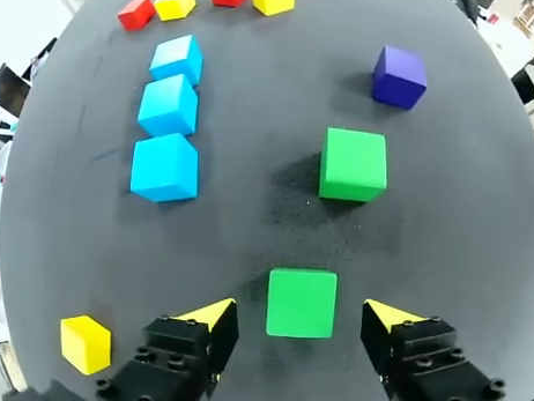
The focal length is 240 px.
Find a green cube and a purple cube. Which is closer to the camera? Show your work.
Green cube: at (302, 294), depth: about 10.2 cm
Purple cube: at (399, 76), depth: about 12.6 cm
Comparison: 10.2 < 12.6
Answer: green cube
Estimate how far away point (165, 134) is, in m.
0.14
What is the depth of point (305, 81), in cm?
15.6
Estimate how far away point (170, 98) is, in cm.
11.9
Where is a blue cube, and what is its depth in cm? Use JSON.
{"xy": [165, 161], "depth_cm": 11.2}
